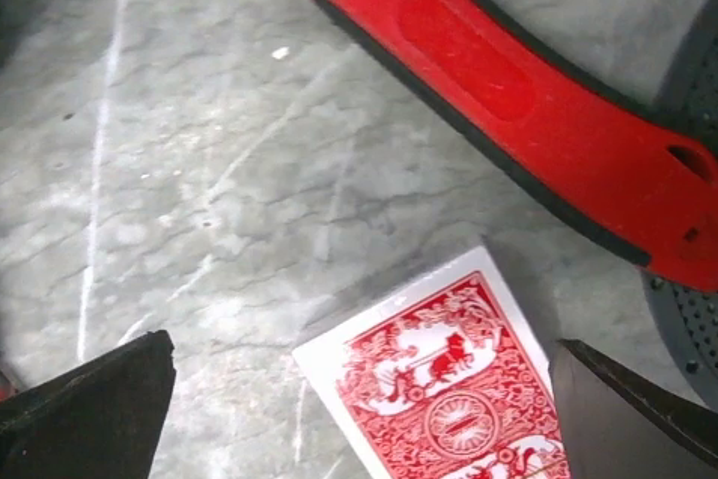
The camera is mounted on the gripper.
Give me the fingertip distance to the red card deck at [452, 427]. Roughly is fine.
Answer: 6 cm
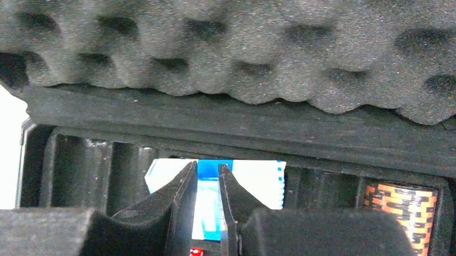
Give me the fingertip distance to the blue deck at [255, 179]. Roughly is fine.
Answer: 3 cm
